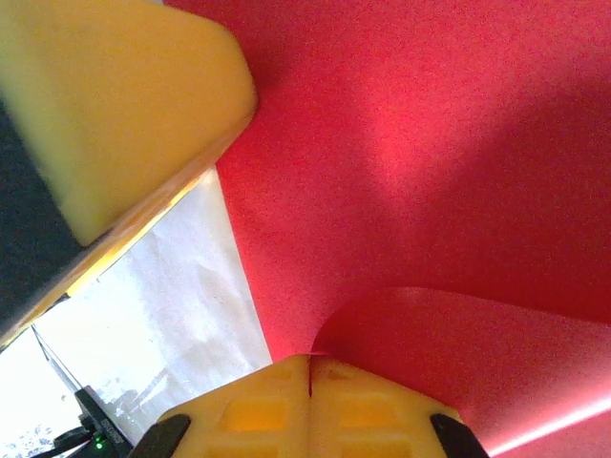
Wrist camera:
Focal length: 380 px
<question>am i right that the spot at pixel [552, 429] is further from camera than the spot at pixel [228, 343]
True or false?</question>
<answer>false</answer>
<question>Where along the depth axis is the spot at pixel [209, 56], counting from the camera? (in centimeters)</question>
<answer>6.1 cm</answer>
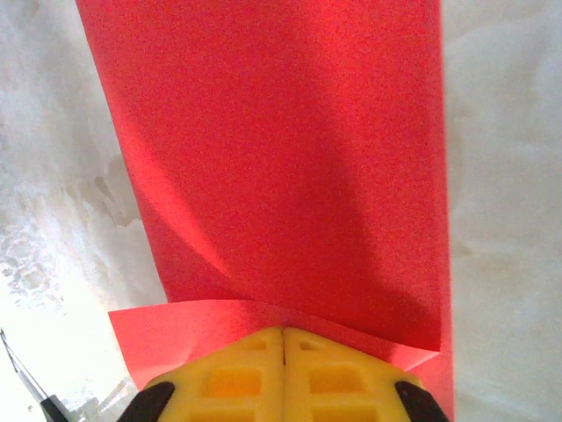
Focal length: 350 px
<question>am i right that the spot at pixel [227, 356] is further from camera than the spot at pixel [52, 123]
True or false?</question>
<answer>false</answer>
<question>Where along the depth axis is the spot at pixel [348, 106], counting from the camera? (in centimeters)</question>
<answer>6.1 cm</answer>
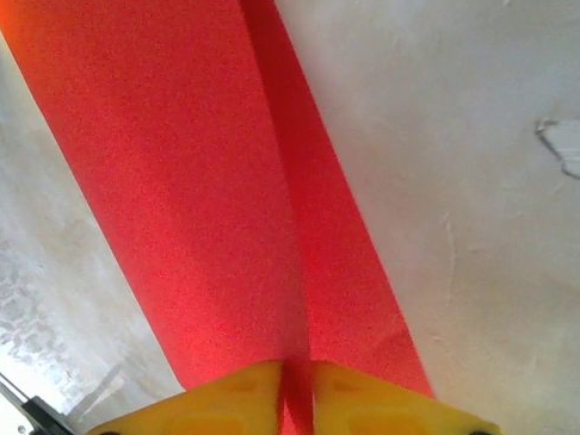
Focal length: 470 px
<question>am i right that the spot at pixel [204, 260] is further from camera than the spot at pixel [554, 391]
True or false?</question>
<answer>true</answer>
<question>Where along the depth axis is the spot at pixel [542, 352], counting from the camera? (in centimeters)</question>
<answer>6.8 cm</answer>
